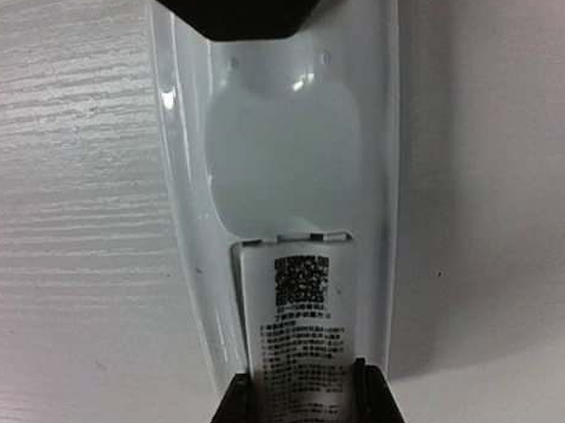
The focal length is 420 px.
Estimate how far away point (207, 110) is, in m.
0.08
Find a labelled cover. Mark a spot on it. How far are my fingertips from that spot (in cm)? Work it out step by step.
Where the fingertips would meet: pixel (302, 392), depth ≈ 9.3 cm
Labelled cover: pixel (301, 343), depth ≈ 8.5 cm
Forward = object depth - fingertip depth = 8.5 - 9.3 = -0.8 cm
Right of the fingertips ≈ 0.0 cm
Down from the fingertips ≈ -1.7 cm
Straight-line distance = sqrt(forward^2 + right^2 + down^2) = sqrt((-0.8)^2 + 0.0^2 + (-1.7)^2) = 1.9 cm
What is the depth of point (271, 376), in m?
0.09
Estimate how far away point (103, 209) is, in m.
0.10
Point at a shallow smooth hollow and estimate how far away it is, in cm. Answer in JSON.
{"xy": [283, 144], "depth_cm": 7.6}
